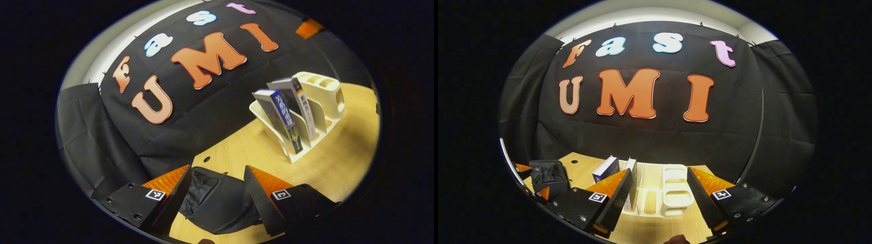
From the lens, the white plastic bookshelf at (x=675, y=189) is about 0.29 m away.
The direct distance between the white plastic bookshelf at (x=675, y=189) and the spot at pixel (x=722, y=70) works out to 0.73 m.
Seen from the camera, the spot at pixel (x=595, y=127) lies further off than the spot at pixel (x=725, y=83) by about 0.11 m.
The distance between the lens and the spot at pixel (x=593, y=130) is 0.63 m.
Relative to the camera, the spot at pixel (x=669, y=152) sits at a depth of 0.65 m.
